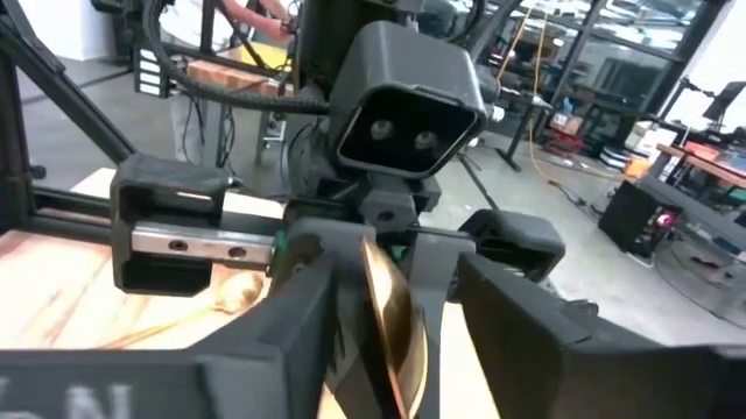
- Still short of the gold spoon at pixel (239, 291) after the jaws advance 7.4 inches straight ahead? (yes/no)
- yes
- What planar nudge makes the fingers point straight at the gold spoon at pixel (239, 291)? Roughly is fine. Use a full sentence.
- For the TCP to aim directly at the gold spoon at pixel (239, 291), the required in-plane correction is 6 inches to the left and 8 inches down.
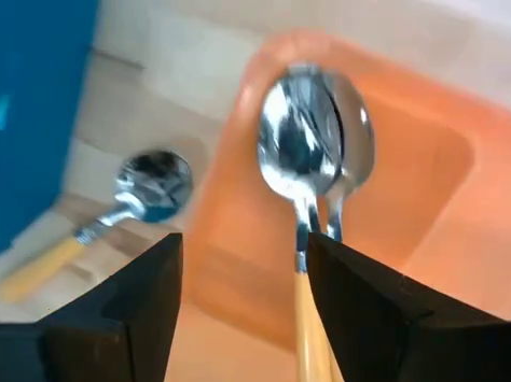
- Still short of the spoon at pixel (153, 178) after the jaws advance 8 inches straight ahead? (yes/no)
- no
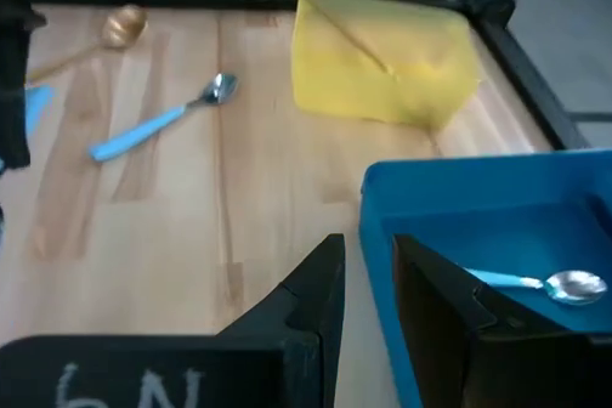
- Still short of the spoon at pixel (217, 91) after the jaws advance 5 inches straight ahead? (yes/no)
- yes
